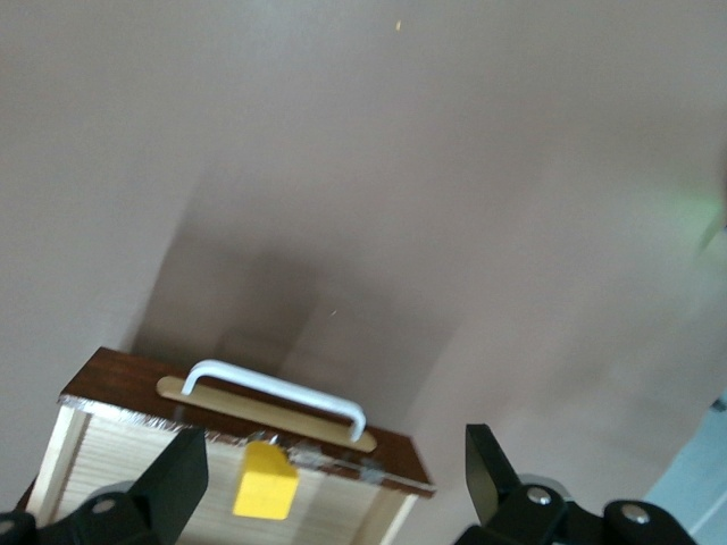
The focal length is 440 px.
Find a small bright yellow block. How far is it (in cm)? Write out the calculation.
Pixel: (268, 481)
Edge pixels: (240, 476), (295, 488)
Span in pixels = √((295 - 240)² + (488 - 476)²) = 56 px
True span ≈ 4.9 cm
Depth = focal length · true span / span in pixels = 440 · 4.9 / 56 = 38.5 cm
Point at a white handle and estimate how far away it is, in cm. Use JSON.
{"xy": [208, 368], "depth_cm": 36.4}
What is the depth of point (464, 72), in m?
0.455
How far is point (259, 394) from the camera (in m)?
0.419
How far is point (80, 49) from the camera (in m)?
0.395
